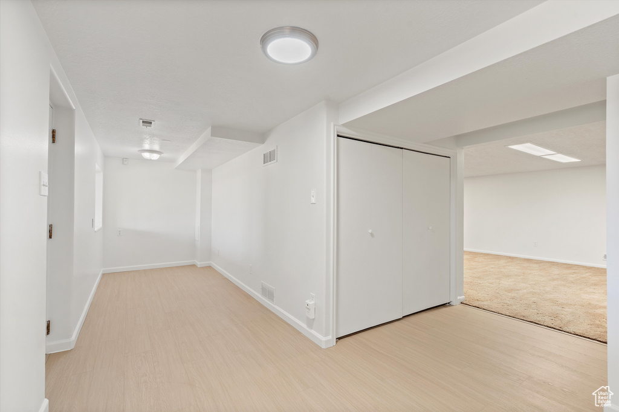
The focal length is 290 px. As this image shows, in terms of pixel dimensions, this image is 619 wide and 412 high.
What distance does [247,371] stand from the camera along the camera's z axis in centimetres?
233

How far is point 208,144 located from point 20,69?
2.64 metres

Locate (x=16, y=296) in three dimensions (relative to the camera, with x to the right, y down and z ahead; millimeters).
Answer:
(-1388, 428, 1367)

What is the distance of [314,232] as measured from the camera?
2930mm

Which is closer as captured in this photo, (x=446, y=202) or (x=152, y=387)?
(x=152, y=387)

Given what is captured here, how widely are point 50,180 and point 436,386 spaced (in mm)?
3619

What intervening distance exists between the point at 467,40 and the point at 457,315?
308 centimetres

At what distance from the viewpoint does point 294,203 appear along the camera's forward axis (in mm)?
3309

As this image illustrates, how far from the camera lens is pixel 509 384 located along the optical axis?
2.14 m

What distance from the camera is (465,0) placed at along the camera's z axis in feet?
4.80

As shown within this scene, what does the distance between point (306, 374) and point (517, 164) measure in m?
6.70

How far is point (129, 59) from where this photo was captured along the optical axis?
2020mm

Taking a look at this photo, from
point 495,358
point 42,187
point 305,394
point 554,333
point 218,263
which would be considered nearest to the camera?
point 42,187

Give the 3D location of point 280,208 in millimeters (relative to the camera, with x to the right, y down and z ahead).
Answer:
(-366, 26, 3602)

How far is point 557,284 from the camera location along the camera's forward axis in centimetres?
505

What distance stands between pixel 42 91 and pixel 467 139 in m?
4.43

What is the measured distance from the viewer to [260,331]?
3.08 metres

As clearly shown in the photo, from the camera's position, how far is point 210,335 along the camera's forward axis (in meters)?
2.99

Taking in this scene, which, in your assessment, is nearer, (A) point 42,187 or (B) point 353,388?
(A) point 42,187

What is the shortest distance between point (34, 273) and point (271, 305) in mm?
2508

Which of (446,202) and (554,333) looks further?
(446,202)

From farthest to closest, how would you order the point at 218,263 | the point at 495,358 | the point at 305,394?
the point at 218,263 > the point at 495,358 > the point at 305,394

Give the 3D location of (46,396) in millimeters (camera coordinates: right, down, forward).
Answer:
(-1810, 1314, 1988)
